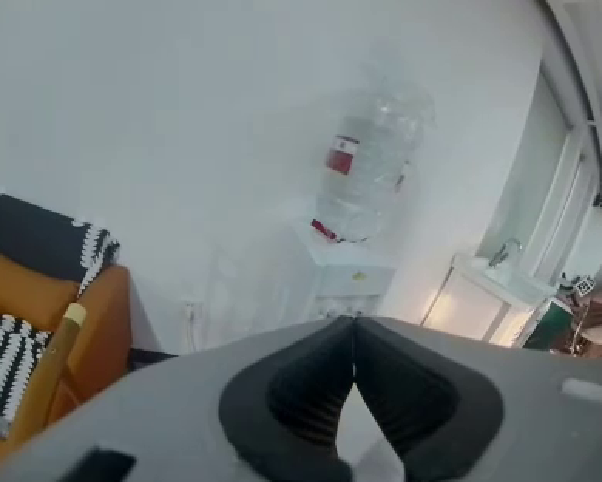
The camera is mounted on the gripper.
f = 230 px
Operator: Tell me which of point (399, 302) and point (223, 189) sits nearer to the lens.
Robot: point (223, 189)
Operator: Tell me which of point (419, 190) and point (307, 312) sits nearer to the lens.
Robot: point (307, 312)
Operator: Quick one: depth of point (309, 303)? Give it in millimetres.
Robot: 658
Operator: Give me the range from the camera to point (207, 162). Give it in millimetres.
Robot: 704
Operator: Distance from point (173, 139) to point (307, 312)? Give it in millimetres.
Robot: 652
